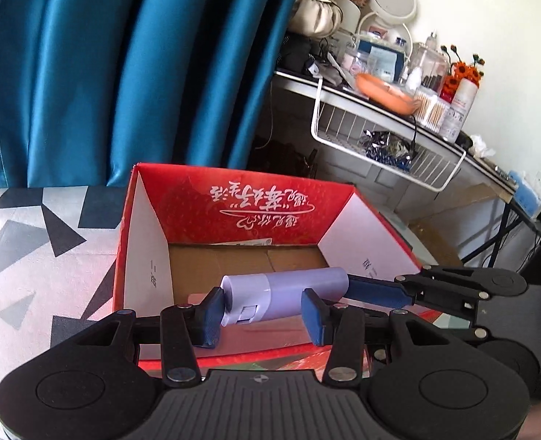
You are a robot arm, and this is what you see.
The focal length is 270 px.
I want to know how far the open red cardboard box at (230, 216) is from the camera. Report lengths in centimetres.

The depth of the open red cardboard box at (230, 216) is 34.9 cm.

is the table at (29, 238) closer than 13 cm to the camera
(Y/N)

N

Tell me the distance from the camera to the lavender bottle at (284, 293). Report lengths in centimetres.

In camera coordinates, the lavender bottle at (284, 293) has a depth of 15.1 cm.

